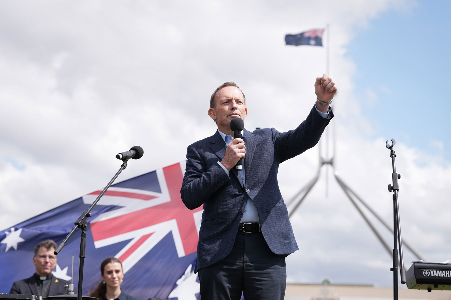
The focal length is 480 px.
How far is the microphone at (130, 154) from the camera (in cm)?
459.8
